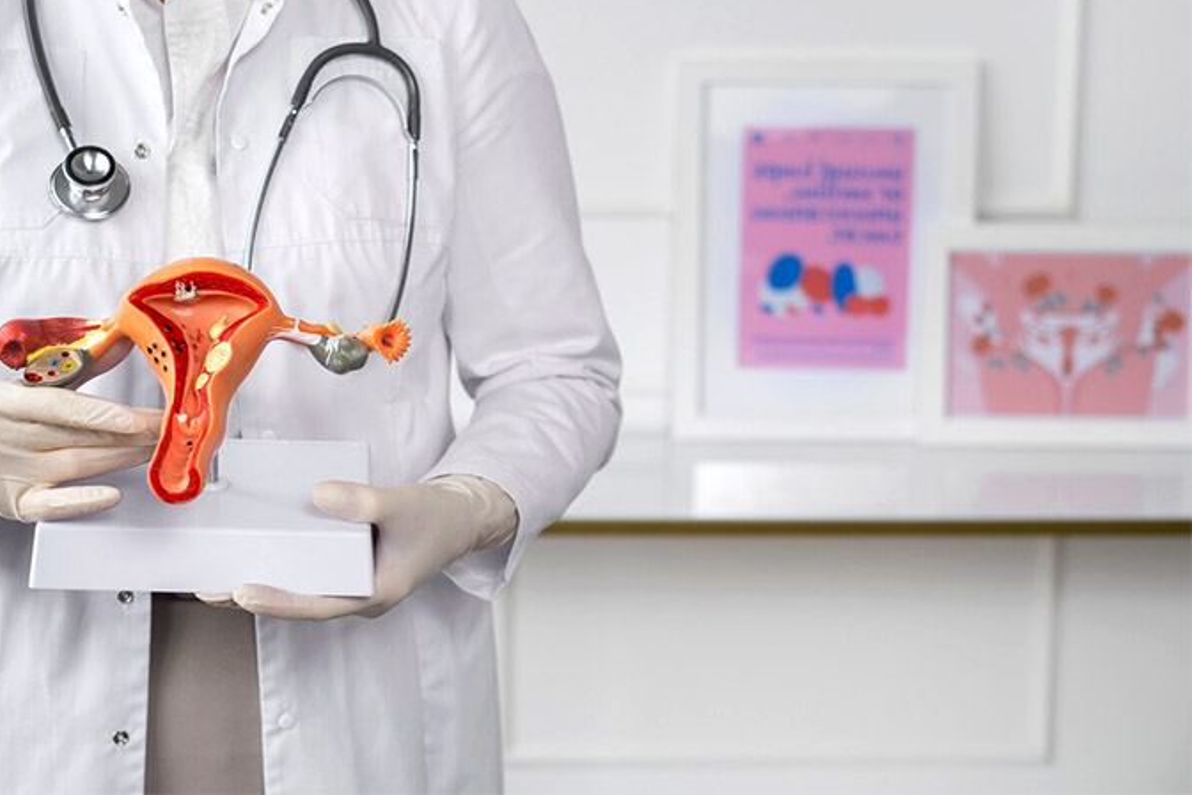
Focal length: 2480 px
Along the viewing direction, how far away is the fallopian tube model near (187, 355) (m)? Maybe 1.370 meters.
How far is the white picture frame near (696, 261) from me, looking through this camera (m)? 2.422 meters from the camera.
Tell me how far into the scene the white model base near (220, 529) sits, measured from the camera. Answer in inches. It's 53.0 inches away.
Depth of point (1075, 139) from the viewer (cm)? Estimated at 245.5 centimeters.
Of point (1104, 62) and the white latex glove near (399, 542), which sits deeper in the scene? The farther one is point (1104, 62).
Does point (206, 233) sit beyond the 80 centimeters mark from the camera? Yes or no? Yes.
